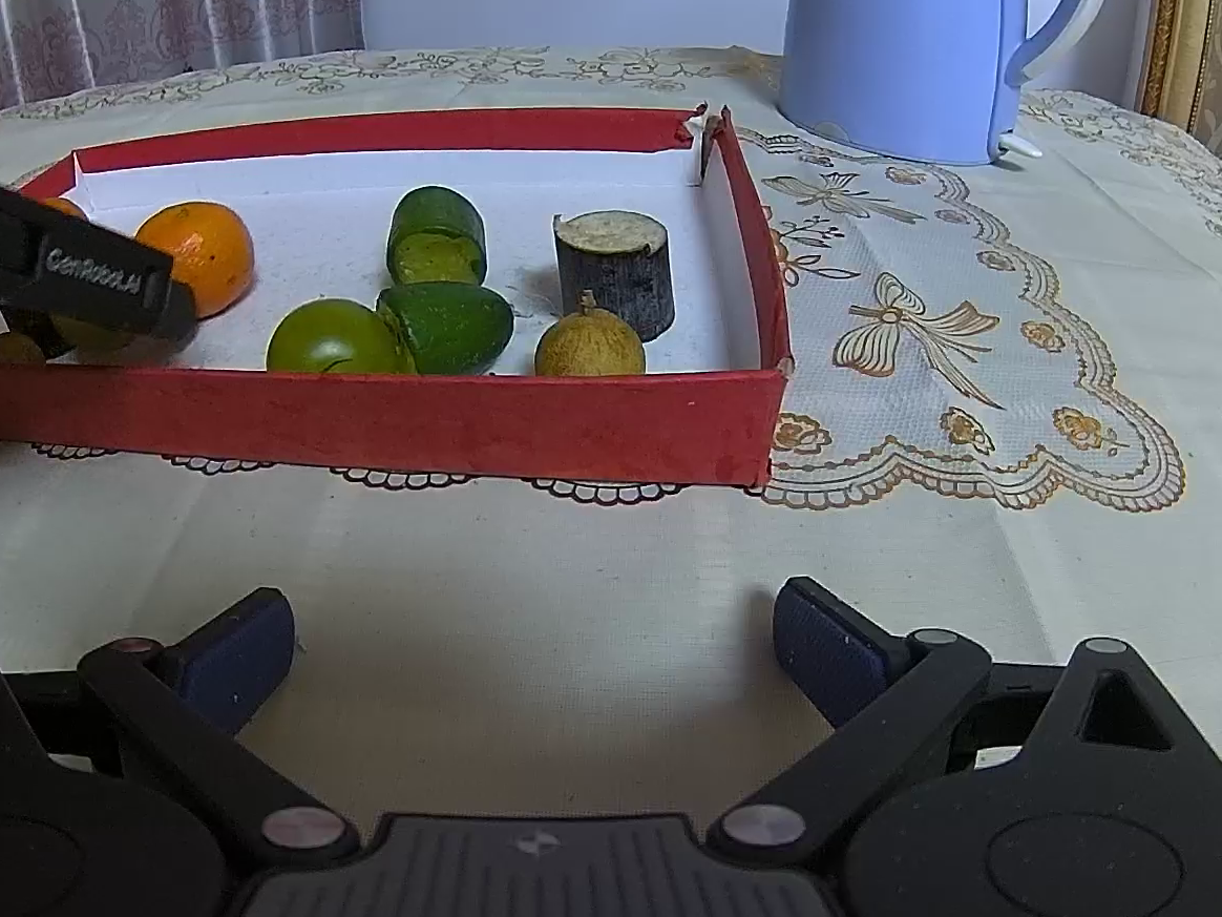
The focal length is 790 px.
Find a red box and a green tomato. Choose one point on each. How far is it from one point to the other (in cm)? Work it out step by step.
Red box: at (660, 426), depth ~ 17.5 cm
Green tomato: at (334, 332), depth ~ 19.3 cm
Difference in the image plane ~ 8.2 cm
Depth difference = 19.3 - 17.5 = 1.8 cm
Total distance = sqrt(difference in the image plane**2 + depth difference**2) = sqrt(8.2**2 + 1.8**2) = 8.4 cm
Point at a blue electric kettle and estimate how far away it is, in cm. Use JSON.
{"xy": [911, 53], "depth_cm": 36.1}
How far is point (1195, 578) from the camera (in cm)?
14.8
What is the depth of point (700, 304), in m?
0.25
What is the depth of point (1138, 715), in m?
0.06
